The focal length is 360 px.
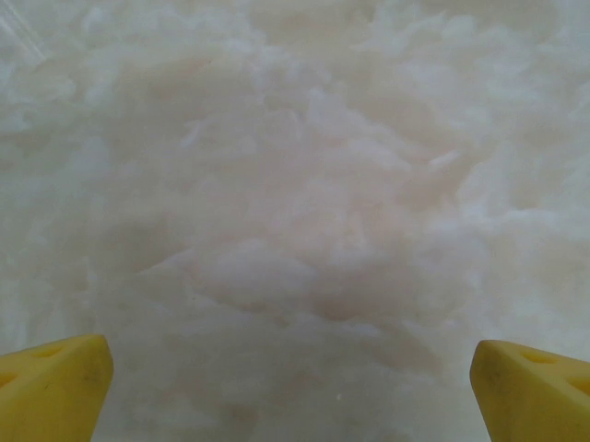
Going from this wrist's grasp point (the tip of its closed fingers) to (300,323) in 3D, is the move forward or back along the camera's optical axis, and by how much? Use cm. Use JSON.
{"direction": "forward", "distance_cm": 4.6}

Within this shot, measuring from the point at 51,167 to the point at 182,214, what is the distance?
71mm

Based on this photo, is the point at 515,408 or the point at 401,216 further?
the point at 401,216

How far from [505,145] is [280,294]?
0.403 feet

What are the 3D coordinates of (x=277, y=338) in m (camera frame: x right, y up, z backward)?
(-0.004, -0.043, -0.138)

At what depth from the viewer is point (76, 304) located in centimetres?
14.6

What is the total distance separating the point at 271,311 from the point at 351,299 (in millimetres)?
32

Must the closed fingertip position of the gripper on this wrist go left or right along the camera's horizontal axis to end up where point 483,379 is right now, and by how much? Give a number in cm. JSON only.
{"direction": "right", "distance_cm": 4.8}

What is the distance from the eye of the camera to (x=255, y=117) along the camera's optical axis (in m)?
0.18

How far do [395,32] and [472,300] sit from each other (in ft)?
0.47

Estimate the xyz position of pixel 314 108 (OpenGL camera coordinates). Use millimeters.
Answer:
(13, 57, -177)

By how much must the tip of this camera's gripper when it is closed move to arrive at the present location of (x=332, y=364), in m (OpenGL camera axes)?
(0.015, -0.018, -0.040)

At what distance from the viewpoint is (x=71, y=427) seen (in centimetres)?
7.9

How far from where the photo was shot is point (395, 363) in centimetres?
13.3

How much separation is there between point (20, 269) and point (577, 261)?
230 mm

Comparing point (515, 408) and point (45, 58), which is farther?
point (45, 58)

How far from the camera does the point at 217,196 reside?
6.35 inches

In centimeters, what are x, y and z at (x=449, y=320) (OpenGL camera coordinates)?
(6.1, -3.7, -13.8)

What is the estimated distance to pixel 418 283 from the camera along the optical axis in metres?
0.14

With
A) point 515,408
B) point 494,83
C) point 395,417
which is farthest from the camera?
point 494,83

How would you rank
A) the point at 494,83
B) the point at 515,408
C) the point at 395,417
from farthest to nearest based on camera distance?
the point at 494,83 > the point at 395,417 > the point at 515,408

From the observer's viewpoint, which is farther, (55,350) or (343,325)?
(343,325)

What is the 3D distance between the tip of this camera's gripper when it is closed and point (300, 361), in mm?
44

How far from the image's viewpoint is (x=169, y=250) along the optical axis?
153mm

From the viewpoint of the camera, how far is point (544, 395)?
0.07 metres

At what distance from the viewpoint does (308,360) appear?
0.441 ft

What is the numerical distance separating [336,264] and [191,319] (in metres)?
0.06
